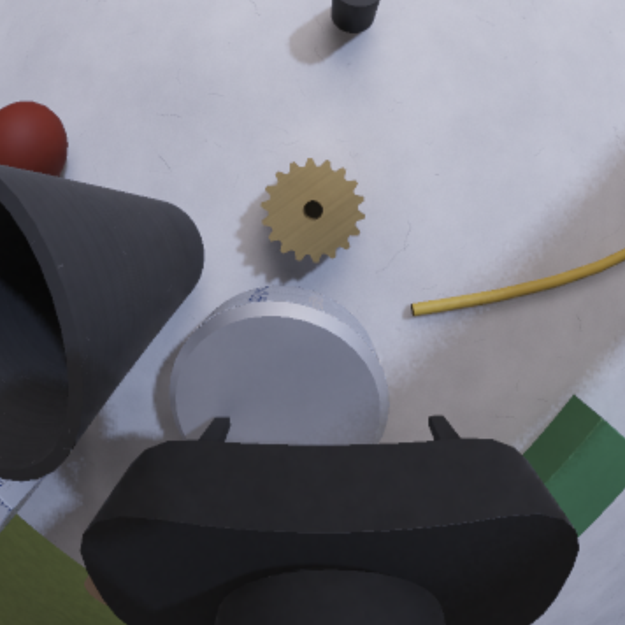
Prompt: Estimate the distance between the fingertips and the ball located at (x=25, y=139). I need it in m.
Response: About 0.158 m

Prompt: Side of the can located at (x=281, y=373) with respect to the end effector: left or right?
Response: Left

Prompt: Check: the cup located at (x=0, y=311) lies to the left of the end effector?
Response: Yes

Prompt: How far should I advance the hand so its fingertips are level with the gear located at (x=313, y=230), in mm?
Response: About 18 mm

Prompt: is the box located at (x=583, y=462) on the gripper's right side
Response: Yes

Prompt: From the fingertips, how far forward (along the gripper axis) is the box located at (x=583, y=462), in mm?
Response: About 12 mm

